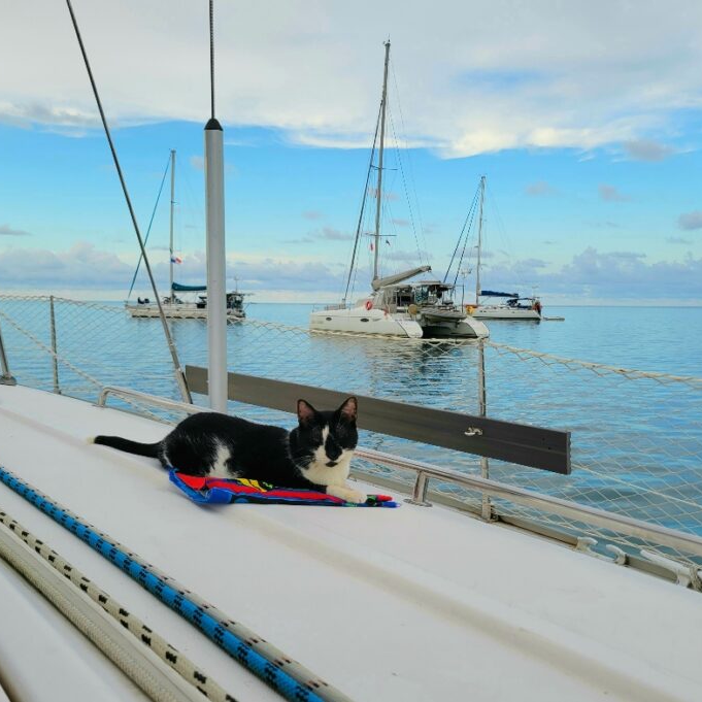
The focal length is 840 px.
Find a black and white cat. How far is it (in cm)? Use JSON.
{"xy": [260, 449], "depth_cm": 171.4}
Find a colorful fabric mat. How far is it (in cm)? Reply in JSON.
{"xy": [258, 492], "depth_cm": 163.1}
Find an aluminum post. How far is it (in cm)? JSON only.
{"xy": [214, 265], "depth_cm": 225.3}
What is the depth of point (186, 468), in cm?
174.5
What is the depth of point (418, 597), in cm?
128.6
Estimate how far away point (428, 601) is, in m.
1.277
